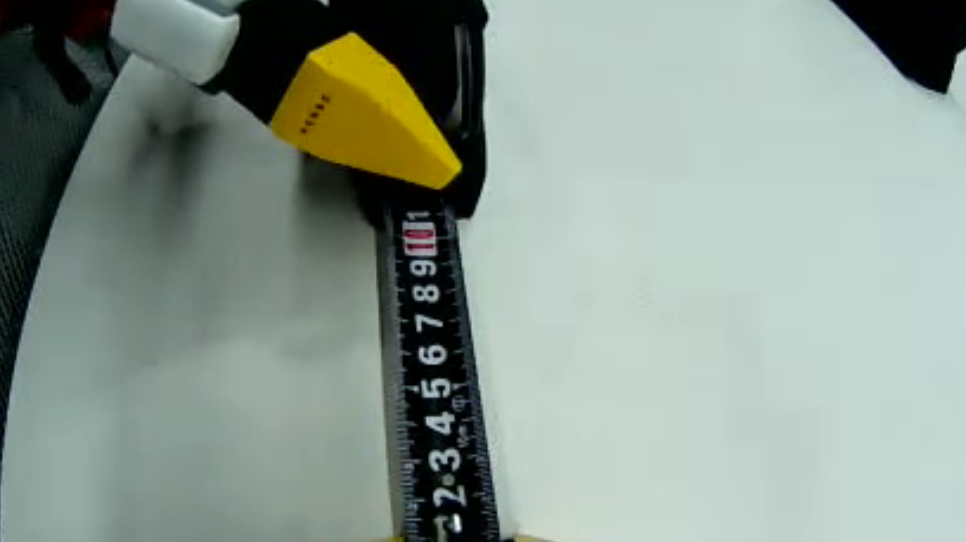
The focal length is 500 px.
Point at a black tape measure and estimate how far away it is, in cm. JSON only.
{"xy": [441, 467], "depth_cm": 12.1}
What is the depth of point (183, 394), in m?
0.147
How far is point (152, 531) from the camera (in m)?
0.125
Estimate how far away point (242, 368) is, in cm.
15.1
